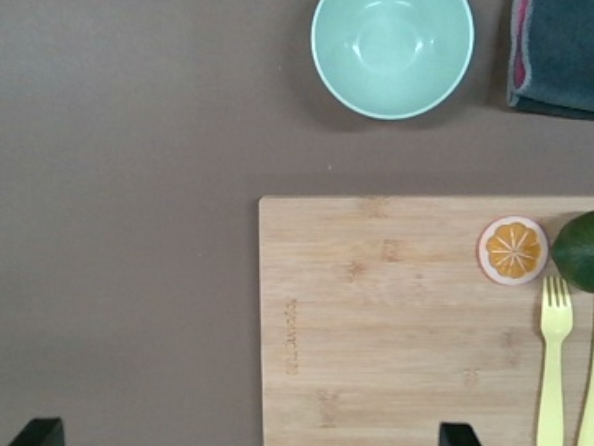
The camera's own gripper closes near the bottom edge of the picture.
Compared with the jaws, the blue bowl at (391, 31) is off to the right.
The forward offset of the blue bowl from the gripper's fingertips along the gripper's axis is 37 centimetres.
